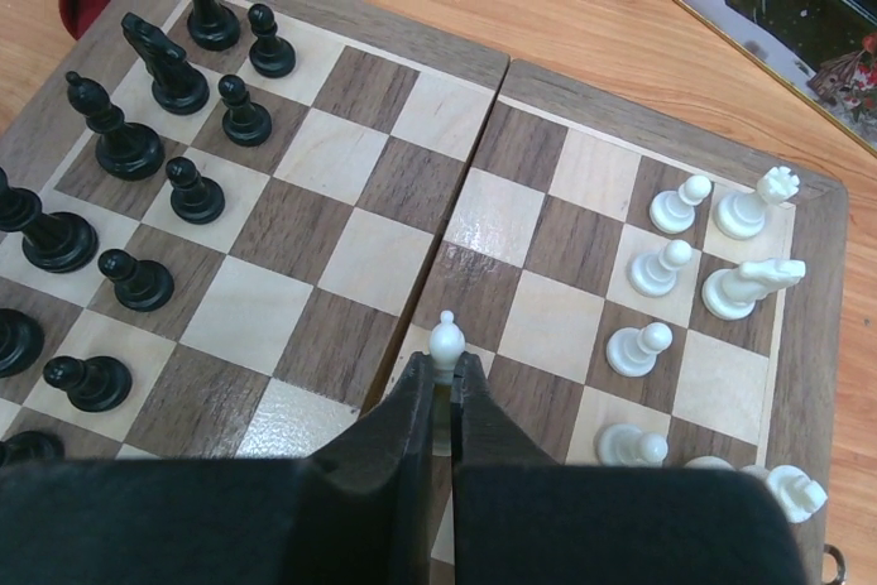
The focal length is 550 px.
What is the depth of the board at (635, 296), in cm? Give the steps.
Real span ≈ 14.1 cm
Edge pixels: (449, 225), (834, 373)
Span in pixels = √((834 - 449)² + (373 - 225)²) = 412 px
Depth = focal length · real span / span in pixels = 550 · 14.1 / 412 = 18.8 cm
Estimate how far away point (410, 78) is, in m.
0.200
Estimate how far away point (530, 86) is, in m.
0.206
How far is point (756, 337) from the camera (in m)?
0.185
